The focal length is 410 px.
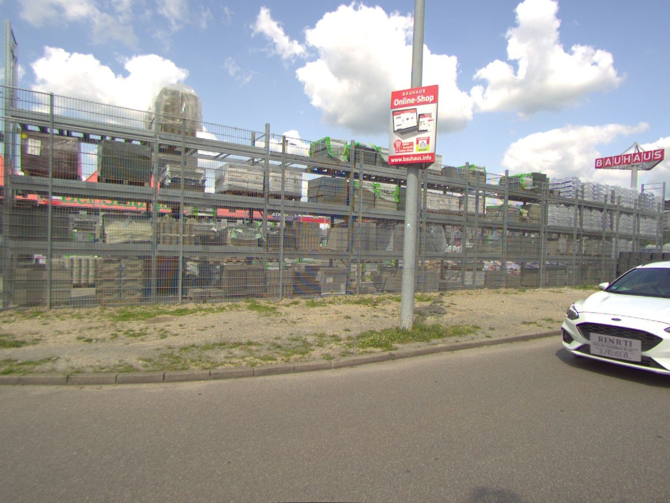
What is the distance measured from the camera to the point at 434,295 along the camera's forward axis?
12486 millimetres

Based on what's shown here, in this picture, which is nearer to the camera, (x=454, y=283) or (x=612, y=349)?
(x=612, y=349)

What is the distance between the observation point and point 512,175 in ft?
51.6

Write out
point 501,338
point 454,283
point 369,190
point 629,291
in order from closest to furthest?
point 629,291, point 501,338, point 369,190, point 454,283

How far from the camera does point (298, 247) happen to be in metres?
11.3

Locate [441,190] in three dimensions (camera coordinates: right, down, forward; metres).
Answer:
(4.08, -2.25, 16.08)

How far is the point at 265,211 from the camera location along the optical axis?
1219cm

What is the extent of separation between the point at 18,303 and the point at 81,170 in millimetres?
2815

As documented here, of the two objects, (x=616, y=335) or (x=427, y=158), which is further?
(x=427, y=158)

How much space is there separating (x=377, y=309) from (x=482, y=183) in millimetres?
7836

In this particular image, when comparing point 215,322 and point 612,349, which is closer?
point 612,349

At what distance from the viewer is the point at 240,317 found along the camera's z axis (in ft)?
25.6

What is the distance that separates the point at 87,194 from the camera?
31.6 feet

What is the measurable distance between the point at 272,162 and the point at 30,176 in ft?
19.8

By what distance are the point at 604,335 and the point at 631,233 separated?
18.8 m

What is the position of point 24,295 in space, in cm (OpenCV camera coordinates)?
(-638, 87, 818)

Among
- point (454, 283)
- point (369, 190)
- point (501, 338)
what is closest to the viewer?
point (501, 338)

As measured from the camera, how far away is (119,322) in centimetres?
701

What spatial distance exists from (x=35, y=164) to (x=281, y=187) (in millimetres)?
5351

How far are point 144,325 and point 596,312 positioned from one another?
22.8 feet

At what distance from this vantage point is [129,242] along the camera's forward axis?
9073 millimetres

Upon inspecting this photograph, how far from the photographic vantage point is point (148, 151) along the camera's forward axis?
9.04 m

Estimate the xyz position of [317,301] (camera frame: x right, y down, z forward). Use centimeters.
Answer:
(-46, 119, 1023)
